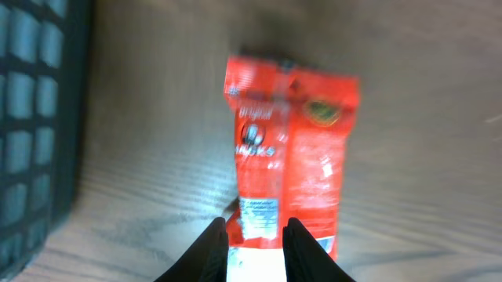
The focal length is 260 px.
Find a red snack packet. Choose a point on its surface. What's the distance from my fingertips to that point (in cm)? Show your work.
Where the fingertips would meet: at (250, 231), depth: about 9.5 cm
Red snack packet: at (293, 104), depth: about 19.3 cm
Ahead = object depth - fingertip depth = 19.3 - 9.5 = 9.8 cm
Right of the fingertips: about 3.2 cm
Down from the fingertips: about -6.2 cm
Straight-line distance = sqrt(ahead^2 + right^2 + down^2) = sqrt(9.8^2 + 3.2^2 + (-6.2)^2) = 12.0 cm
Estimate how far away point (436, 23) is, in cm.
21.3
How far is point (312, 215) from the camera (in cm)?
20.6
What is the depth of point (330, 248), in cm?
21.7
